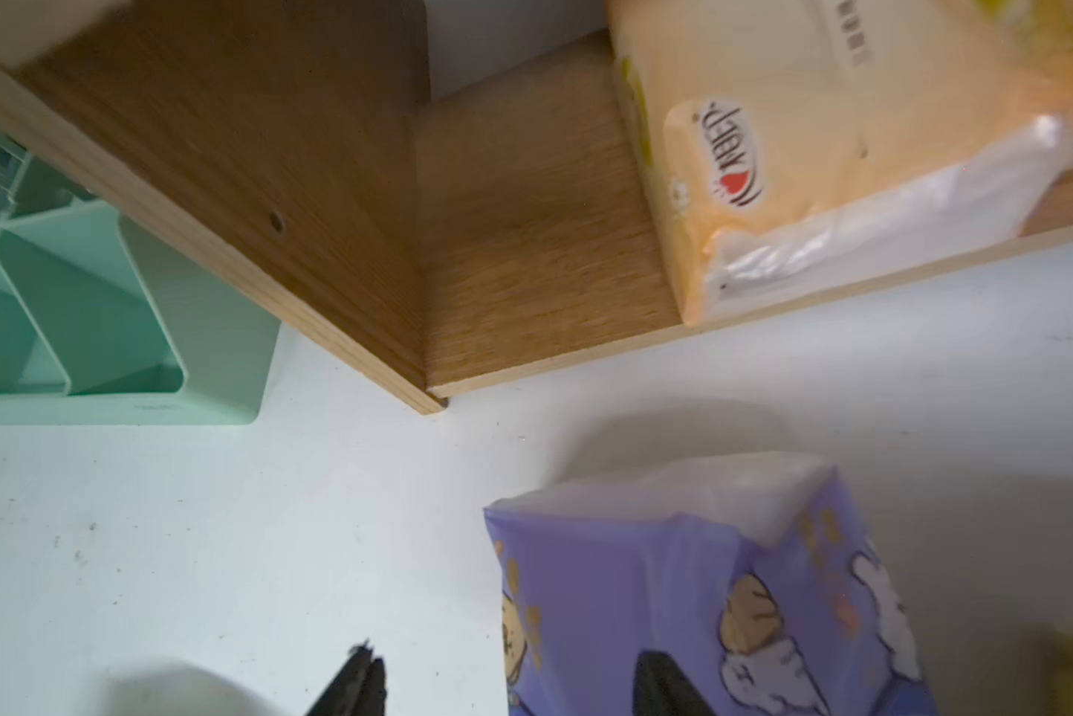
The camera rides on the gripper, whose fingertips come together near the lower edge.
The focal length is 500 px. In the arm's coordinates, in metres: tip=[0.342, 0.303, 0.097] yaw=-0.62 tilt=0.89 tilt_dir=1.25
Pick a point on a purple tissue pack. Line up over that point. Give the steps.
Purple tissue pack: pixel (720, 581)
Where the gripper would land: (550, 662)
Offset right in the image ≈ 0.044 m
Offset up in the image ≈ 0.019 m
Image right, in the arm's axes = (cos(yaw), sin(yaw)) = (cos(-0.62), sin(-0.62)) = (0.814, -0.581)
Image up, in the arm's axes = (-sin(yaw), cos(yaw)) = (0.581, 0.814)
Move = offset right * image right + offset up * image up = 0.044 * (0.814, -0.581) + 0.019 * (0.581, 0.814) = (0.047, -0.010) m
Goal = tip + move = (0.342, 0.303) + (0.047, -0.010) = (0.389, 0.293) m
Distance to move = sqrt(0.047^2 + (-0.010)^2) = 0.048 m
Already lined up (within 0.02 m)? 0.048 >= 0.02, so no
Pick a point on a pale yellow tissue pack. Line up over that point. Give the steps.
Pale yellow tissue pack: pixel (848, 126)
Where the gripper would land: (550, 662)
Offset right in the image ≈ 0.085 m
Offset up in the image ≈ 0.116 m
Image right, in the arm's axes = (cos(yaw), sin(yaw)) = (cos(-0.62), sin(-0.62)) = (0.814, -0.581)
Image up, in the arm's axes = (-sin(yaw), cos(yaw)) = (0.581, 0.814)
Move = offset right * image right + offset up * image up = 0.085 * (0.814, -0.581) + 0.116 * (0.581, 0.814) = (0.137, 0.045) m
Goal = tip + move = (0.342, 0.303) + (0.137, 0.045) = (0.479, 0.348) m
Distance to move = sqrt(0.137^2 + 0.045^2) = 0.144 m
Already lined up (within 0.02 m)? 0.144 >= 0.02, so no
